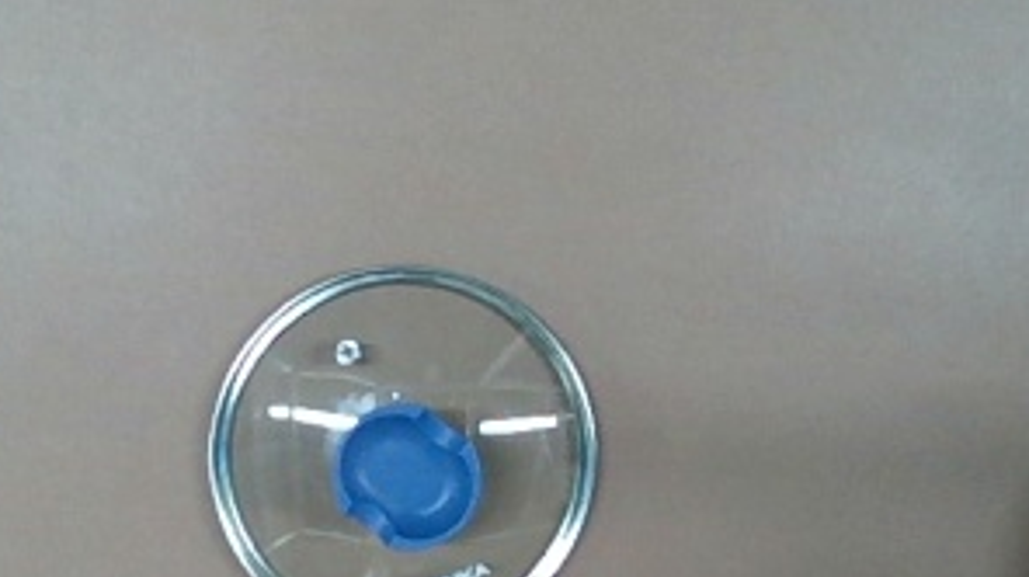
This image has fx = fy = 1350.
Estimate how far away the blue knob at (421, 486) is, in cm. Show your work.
Physical size ≈ 6.2 cm
Edge pixels: (350, 431), (468, 523)
Size in pixels = √((468 − 350)² + (523 − 431)²) = 150 px
Depth = focal length × physical size ÷ size in pixels = 1350 × 6.2 ÷ 150 = 55.8 cm
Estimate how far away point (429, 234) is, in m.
0.598
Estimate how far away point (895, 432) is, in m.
0.617
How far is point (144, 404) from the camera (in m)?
0.605
